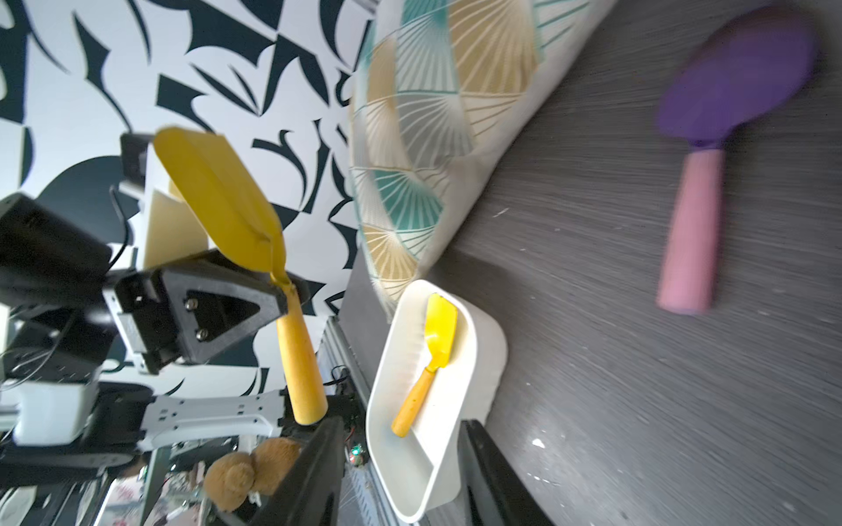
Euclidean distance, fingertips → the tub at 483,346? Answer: 22 cm
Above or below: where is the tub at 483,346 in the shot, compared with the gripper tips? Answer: above
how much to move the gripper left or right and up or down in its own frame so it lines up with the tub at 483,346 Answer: right: 7 cm; down: 12 cm
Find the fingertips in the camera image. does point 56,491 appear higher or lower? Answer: lower
